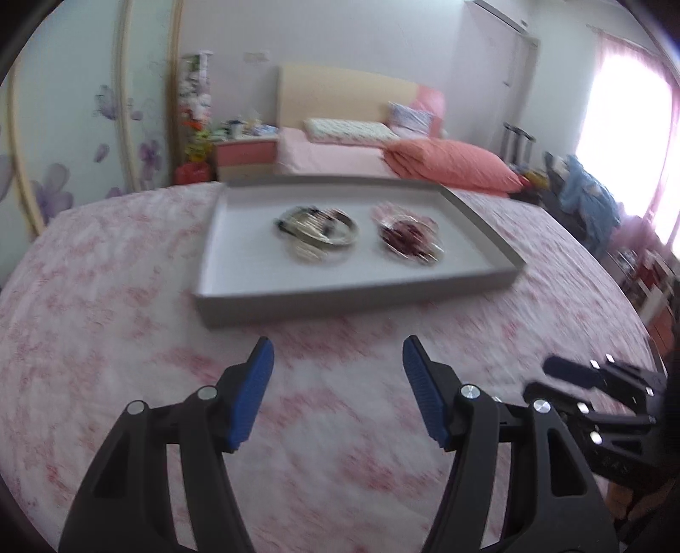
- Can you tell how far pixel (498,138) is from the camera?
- about 227.0 centimeters
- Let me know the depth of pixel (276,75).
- about 153.1 centimeters
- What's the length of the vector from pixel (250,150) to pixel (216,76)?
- about 75.1 centimeters
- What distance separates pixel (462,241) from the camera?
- about 31.2 centimeters
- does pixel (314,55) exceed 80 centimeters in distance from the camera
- yes
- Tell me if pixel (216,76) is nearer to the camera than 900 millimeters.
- no
